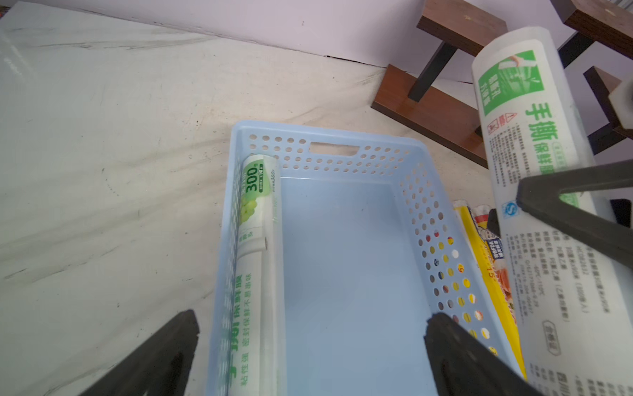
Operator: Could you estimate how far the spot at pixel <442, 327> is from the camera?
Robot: about 3.6 in
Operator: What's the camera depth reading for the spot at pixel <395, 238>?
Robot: about 13.4 in
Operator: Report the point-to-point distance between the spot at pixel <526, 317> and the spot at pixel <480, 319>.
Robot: about 4.9 in
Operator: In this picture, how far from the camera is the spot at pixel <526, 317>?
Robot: about 5.3 in
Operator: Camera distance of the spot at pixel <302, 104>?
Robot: about 17.1 in
